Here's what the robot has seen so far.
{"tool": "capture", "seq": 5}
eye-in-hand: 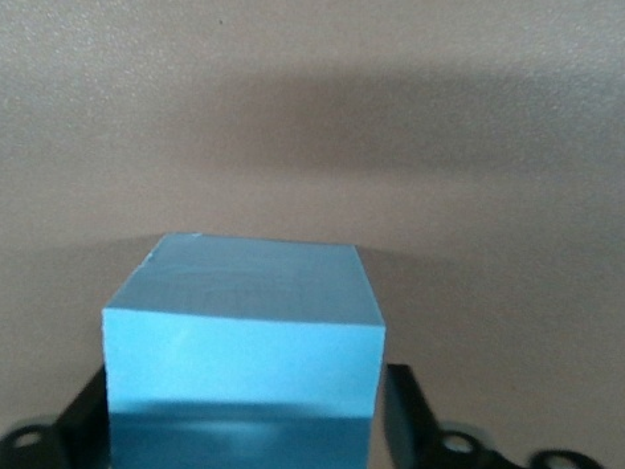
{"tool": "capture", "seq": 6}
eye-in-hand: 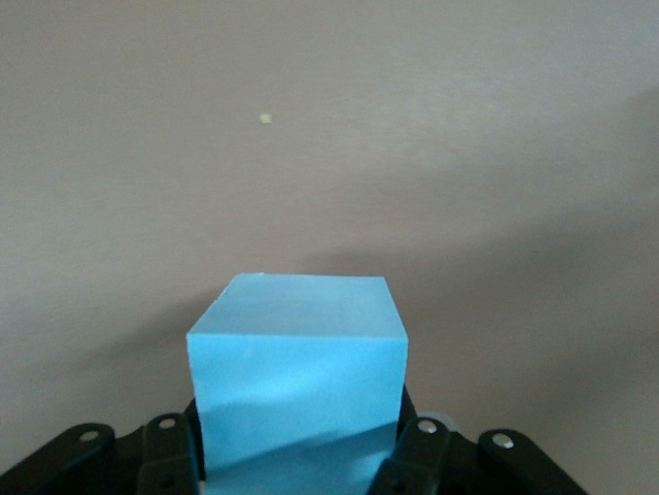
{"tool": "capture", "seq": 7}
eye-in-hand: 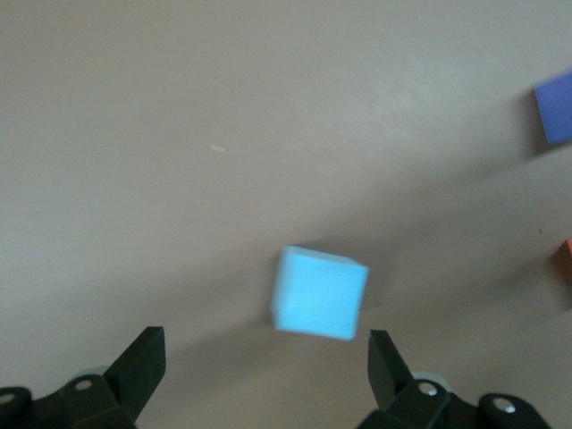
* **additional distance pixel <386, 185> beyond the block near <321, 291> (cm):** 5
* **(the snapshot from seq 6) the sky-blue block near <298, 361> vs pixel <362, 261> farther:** pixel <362, 261>
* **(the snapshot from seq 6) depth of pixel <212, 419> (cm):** 11
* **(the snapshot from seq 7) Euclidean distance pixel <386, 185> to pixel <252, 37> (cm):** 18
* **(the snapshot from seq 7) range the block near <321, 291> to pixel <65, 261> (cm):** 22
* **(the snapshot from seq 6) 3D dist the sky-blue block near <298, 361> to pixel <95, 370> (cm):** 16
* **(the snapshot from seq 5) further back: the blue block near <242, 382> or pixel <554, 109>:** pixel <554, 109>
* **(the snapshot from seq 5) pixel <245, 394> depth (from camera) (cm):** 11
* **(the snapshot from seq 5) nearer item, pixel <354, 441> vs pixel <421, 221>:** pixel <354, 441>
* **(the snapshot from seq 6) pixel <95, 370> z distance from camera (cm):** 21
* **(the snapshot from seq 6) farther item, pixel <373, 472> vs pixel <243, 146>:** pixel <243, 146>
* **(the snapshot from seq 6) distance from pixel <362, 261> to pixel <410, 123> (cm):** 9
